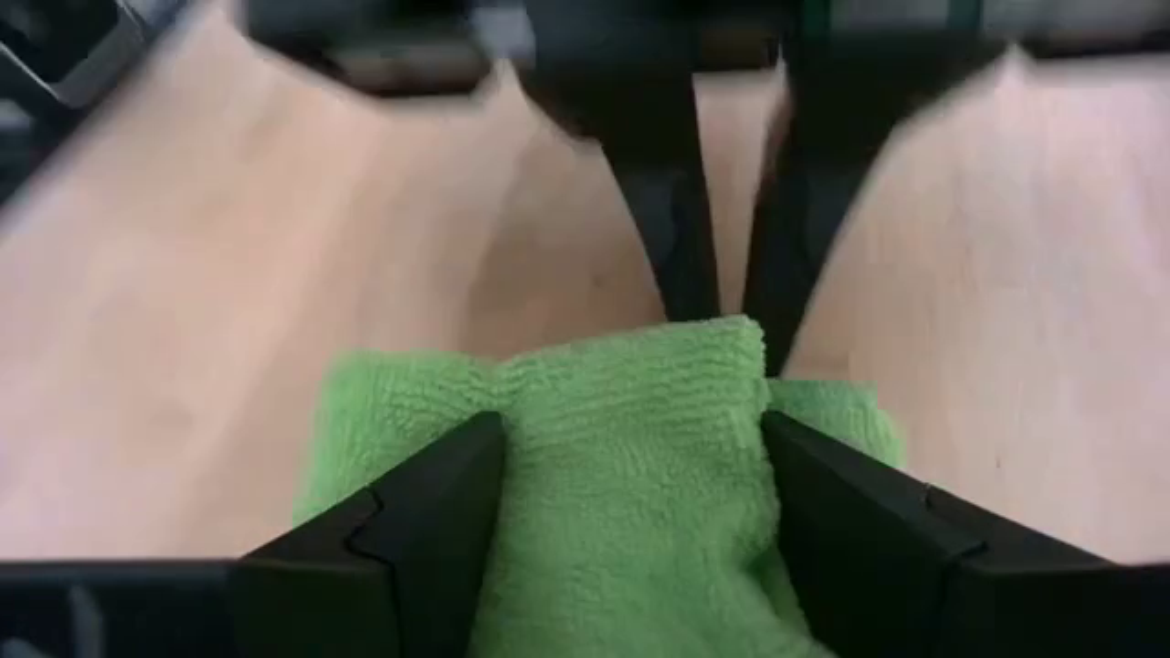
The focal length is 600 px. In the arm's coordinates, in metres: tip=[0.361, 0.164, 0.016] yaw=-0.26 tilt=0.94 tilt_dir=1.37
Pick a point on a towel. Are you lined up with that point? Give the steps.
Towel: pixel (622, 459)
Spot straight below the gripper: (641, 433)
Gap right in the picture ≈ -0.004 m
Gap up in the picture ≈ -0.007 m
Picture right, in the arm's axes = (cos(yaw), sin(yaw)) = (cos(-0.26), sin(-0.26)) = (0.966, -0.257)
Picture up, in the arm's axes = (-sin(yaw), cos(yaw)) = (0.257, 0.966)
Move = gap right × picture right + gap up × picture up = -0.004 × (0.966, -0.257) + (-0.007) × (0.257, 0.966) = (-0.006, -0.006) m
Target = tip + move = (0.361, 0.164) + (-0.006, -0.006) = (0.355, 0.158) m
Distance to move = √((-0.006)² + (-0.006)²) = 0.008 m
Lined up (within 0.02 m)? 0.008 < 0.02, so yes
